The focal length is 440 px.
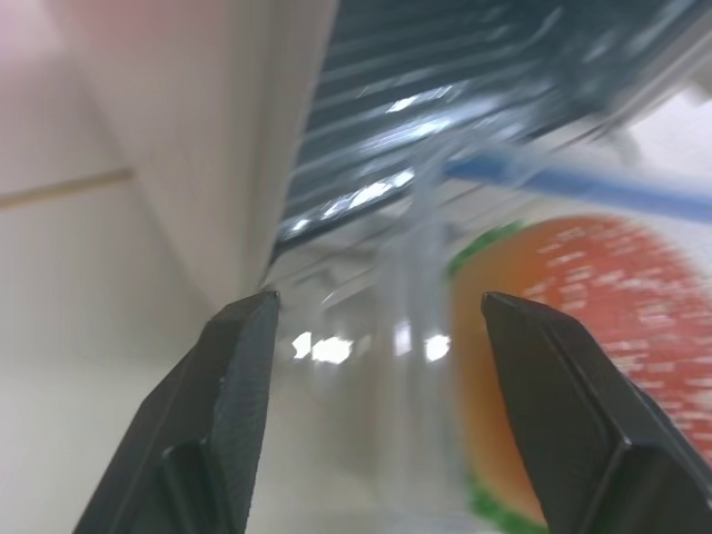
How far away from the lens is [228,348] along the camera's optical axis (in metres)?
0.07

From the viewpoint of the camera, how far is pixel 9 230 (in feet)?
0.63

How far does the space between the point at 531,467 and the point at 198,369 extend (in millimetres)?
59

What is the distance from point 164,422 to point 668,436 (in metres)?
0.07

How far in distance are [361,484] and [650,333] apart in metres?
0.12

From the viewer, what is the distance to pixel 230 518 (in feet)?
0.21

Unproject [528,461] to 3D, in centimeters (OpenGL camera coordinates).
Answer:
(3.1, -3.4, -7.7)

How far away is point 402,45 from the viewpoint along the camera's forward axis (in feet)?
0.71

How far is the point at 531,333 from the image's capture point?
0.08m

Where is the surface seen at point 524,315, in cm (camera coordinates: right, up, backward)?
(3.2, -0.9, -8.2)

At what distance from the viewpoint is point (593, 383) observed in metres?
0.07

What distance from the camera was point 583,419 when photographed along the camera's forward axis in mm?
63

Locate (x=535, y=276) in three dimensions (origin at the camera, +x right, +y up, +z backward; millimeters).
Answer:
(47, -2, -113)

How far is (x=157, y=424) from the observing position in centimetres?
6.2

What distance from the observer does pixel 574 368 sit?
0.220 ft
